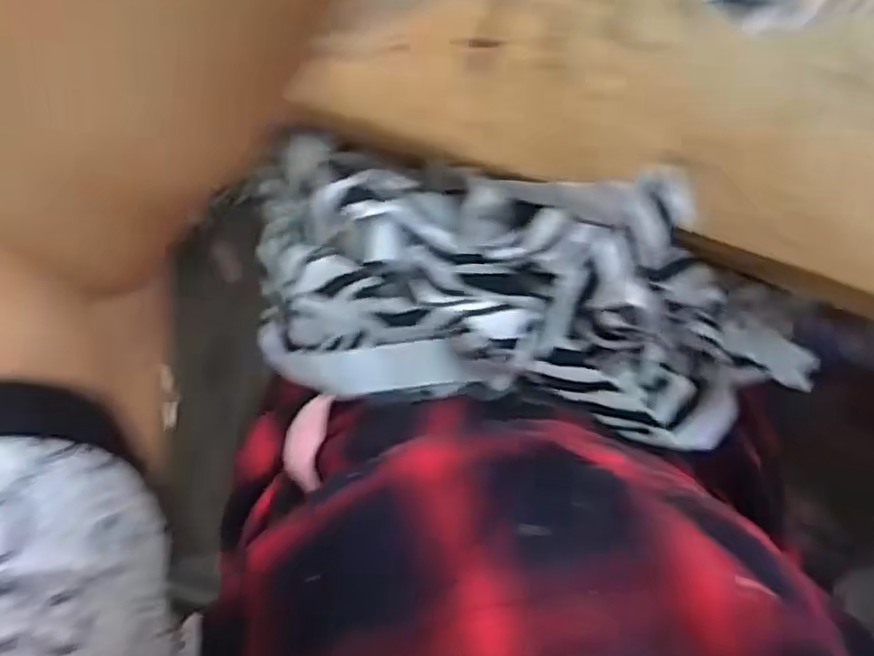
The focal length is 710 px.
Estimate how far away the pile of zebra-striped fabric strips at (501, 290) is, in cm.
44.7
